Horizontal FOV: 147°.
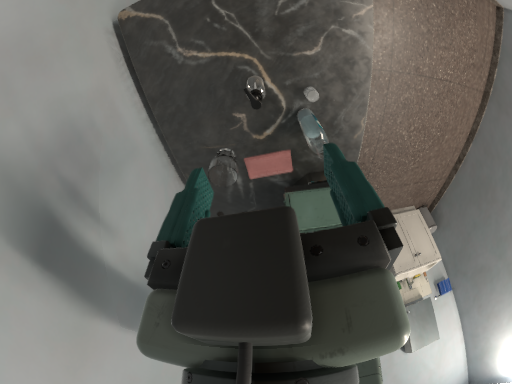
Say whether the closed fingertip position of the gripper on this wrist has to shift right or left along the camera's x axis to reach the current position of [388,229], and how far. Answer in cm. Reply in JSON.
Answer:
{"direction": "right", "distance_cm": 5.2}

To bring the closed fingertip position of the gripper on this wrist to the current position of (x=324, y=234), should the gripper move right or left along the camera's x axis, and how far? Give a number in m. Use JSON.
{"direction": "right", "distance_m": 0.019}

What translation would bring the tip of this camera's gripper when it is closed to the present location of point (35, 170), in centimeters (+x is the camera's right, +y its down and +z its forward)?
(-33.9, -1.5, 0.9)

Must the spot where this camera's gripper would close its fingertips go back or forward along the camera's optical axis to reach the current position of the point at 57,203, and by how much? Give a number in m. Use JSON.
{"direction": "forward", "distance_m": 0.052}

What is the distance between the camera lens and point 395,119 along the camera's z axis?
4.056ft

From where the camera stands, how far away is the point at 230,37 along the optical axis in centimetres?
34.5

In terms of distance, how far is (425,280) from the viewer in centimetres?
172.3

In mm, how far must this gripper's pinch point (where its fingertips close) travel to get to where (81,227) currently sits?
343

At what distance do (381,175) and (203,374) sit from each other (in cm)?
207.4

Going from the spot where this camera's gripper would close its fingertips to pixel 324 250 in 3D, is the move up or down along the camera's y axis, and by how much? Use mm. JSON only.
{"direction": "down", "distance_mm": 38}

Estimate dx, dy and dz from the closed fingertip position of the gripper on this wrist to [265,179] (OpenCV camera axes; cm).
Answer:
(2.5, -2.4, 51.2)

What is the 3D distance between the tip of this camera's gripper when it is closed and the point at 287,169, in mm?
485

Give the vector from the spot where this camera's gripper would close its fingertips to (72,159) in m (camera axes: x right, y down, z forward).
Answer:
(-0.334, -0.040, 0.089)

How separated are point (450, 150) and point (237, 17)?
7.907 ft

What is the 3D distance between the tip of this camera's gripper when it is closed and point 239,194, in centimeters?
56.9

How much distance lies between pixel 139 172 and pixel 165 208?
0.155 metres

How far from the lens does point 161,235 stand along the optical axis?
0.340 feet

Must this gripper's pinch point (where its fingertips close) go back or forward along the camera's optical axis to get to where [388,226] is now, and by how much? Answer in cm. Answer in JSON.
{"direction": "back", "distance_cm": 8.3}

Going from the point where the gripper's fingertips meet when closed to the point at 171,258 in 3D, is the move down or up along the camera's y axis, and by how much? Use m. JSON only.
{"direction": "down", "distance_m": 0.046}

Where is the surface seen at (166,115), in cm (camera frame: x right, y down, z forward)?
(-24.4, -20.8, 48.0)
